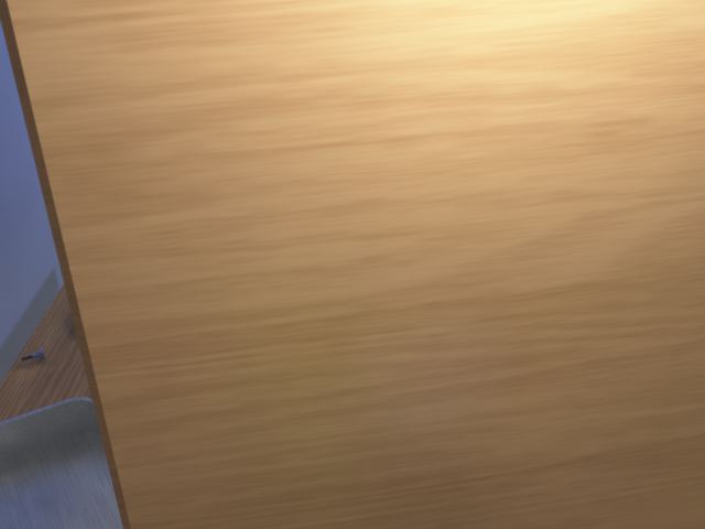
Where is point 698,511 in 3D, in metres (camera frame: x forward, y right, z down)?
(0.551, 0.199, 0.142)

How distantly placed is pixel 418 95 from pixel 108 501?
0.468 metres

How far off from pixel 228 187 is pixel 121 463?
0.158m

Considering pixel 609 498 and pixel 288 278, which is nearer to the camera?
pixel 288 278

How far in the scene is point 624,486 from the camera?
527mm

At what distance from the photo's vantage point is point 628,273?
17.43 inches

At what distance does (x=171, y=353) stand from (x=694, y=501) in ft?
1.033

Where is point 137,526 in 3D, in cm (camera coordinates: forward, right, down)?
(48.3, -10.9, 13.2)

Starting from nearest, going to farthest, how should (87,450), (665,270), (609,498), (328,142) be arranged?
(328,142) < (665,270) < (609,498) < (87,450)

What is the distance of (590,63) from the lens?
0.379 m

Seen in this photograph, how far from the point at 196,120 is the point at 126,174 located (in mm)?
36

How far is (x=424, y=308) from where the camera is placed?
1.425 feet

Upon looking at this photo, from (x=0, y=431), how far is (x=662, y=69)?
572mm

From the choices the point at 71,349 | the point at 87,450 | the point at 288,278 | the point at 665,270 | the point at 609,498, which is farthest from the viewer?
the point at 71,349

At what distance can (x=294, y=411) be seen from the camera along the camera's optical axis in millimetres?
457

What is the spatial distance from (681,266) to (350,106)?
0.181m

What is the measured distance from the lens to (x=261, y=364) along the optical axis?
437 mm

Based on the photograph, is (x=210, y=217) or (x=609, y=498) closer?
(x=210, y=217)

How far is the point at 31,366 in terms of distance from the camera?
85.3cm

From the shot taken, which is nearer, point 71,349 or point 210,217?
point 210,217

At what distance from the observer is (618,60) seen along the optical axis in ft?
1.247

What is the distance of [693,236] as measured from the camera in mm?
436

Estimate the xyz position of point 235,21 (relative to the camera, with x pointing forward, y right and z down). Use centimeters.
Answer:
(34.6, -4.2, -8.8)
